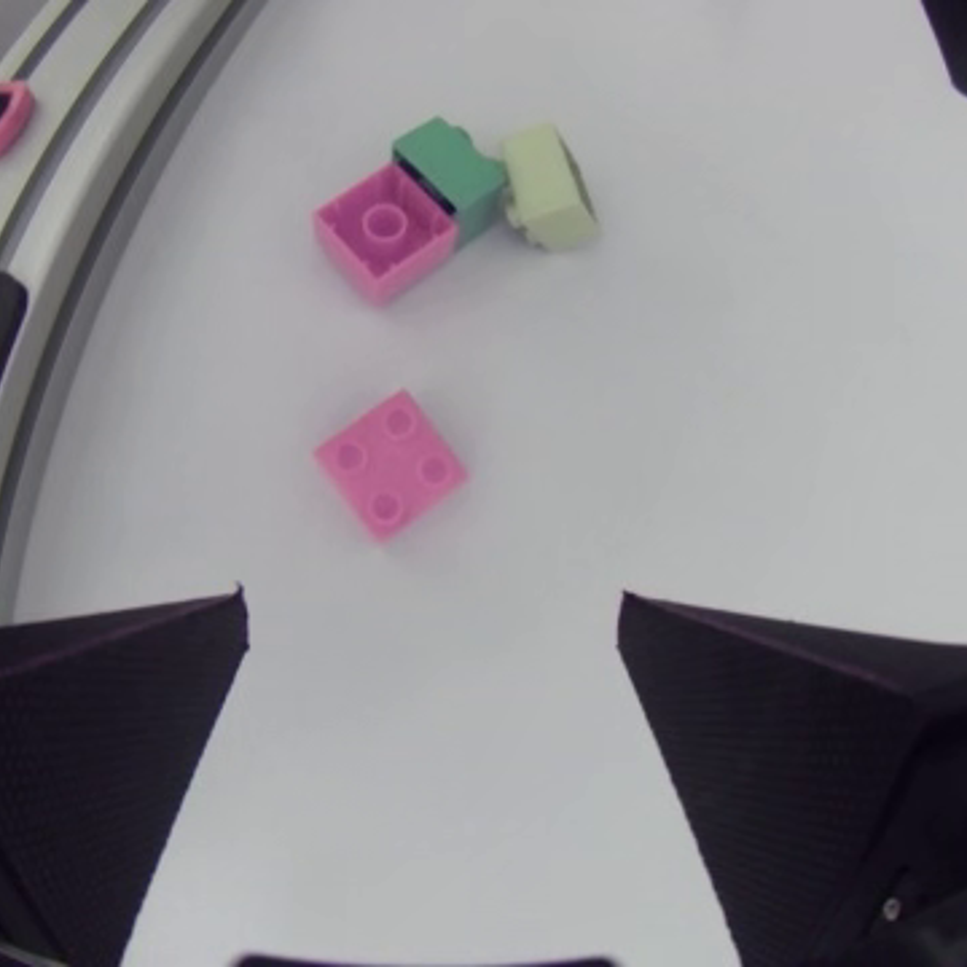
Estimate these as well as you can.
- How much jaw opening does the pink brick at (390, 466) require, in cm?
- I'd say 2.9 centimeters.
